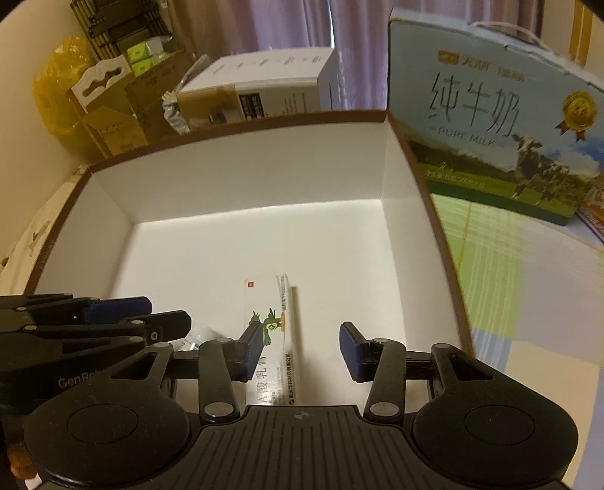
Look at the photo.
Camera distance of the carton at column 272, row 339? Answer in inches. 8.5in.
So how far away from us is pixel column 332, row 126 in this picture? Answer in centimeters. 23.3cm.
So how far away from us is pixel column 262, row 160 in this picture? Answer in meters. 0.269m.
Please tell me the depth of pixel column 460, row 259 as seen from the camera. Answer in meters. 0.260m.
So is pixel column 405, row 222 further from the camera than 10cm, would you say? Yep.
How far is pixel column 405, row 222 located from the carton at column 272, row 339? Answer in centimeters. 14.3cm.
